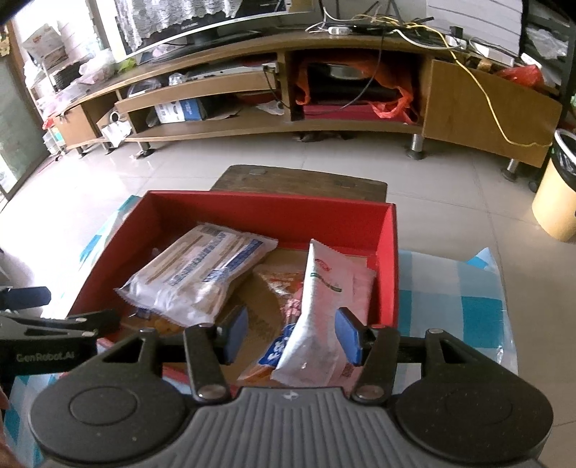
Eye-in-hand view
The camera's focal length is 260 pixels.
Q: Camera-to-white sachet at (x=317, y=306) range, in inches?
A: 8.0
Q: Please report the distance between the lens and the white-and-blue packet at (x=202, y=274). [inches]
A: 9.1
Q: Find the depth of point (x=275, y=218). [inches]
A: 10.9
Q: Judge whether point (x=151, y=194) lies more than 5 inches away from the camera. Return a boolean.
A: true
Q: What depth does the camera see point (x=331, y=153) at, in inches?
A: 33.1
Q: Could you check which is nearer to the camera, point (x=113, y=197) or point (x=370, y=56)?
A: point (x=370, y=56)
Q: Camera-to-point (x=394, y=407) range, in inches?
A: 2.0
